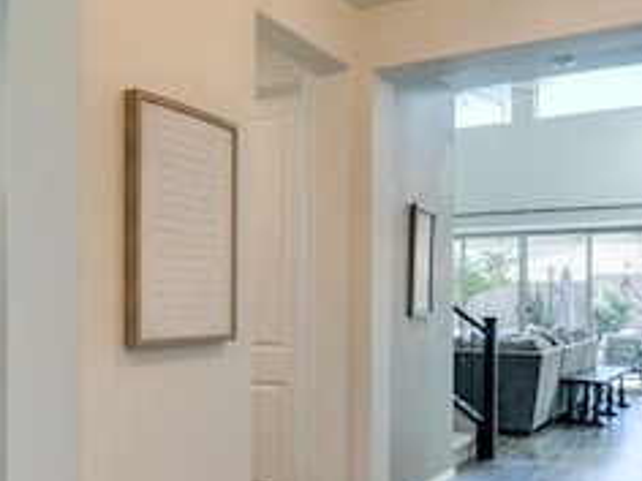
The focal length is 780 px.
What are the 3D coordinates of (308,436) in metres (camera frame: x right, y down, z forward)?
(-0.09, 1.06, 4.16)

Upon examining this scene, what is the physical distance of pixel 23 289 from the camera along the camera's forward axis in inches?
92.5

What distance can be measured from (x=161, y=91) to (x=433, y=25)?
188cm

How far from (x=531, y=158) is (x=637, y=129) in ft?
4.50

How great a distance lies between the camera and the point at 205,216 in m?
2.86

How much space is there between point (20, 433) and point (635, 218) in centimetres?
1054

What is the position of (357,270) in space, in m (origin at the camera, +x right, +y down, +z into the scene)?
(0.16, 0.17, 4.16)

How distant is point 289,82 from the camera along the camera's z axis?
4.54 metres

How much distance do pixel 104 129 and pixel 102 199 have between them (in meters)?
0.22

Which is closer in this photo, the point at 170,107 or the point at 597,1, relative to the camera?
the point at 170,107

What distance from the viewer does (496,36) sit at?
396 centimetres

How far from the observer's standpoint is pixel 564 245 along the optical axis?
12.0 meters

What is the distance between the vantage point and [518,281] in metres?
12.1

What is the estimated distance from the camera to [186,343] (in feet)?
8.95

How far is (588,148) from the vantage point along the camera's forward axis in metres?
11.6

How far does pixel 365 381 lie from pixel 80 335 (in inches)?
83.2

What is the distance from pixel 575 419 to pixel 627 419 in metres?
0.65

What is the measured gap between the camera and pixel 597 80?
38.2 feet

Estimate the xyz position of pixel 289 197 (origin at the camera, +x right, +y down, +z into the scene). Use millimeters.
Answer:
(-214, -239, 4545)
